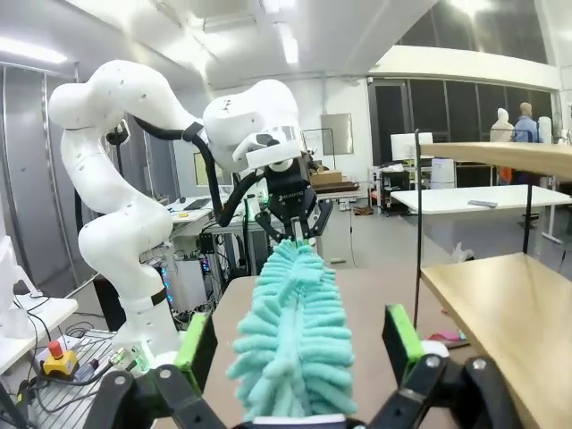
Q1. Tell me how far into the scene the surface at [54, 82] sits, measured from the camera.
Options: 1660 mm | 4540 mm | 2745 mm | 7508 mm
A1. 2745 mm

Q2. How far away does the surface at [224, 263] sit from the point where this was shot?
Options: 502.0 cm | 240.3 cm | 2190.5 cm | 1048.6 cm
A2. 240.3 cm

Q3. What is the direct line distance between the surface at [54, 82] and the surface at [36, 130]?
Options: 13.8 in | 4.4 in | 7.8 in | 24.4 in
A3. 24.4 in

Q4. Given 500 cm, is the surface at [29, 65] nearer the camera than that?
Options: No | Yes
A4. Yes

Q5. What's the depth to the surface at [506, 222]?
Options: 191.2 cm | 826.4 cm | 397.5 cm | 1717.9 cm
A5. 397.5 cm

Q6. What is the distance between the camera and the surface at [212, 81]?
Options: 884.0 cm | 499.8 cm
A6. 499.8 cm

